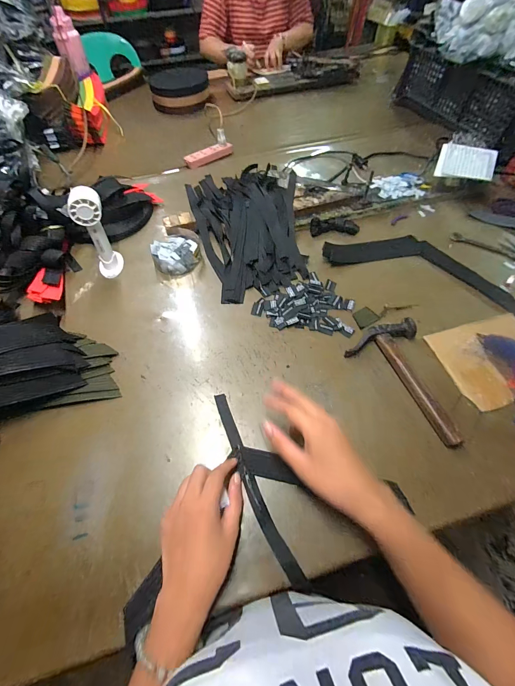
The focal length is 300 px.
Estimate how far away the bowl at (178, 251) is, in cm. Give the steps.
Edge pixels: (153, 260), (199, 249)
Actual span ≈ 9.9 cm
Apparent span = sqrt((199 - 153)^2 + (260 - 249)^2) = 47 px
Distance from the camera = focal length * actual span / apparent span = 300 * 9.9 / 47 = 63.2 cm
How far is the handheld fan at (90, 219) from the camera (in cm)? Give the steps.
Edge pixels: (76, 186), (112, 279)
Actual span ≈ 18.6 cm
Apparent span = sqrt((112 - 76)^2 + (279 - 186)^2) = 100 px
Distance from the camera = focal length * actual span / apparent span = 300 * 18.6 / 100 = 55.8 cm
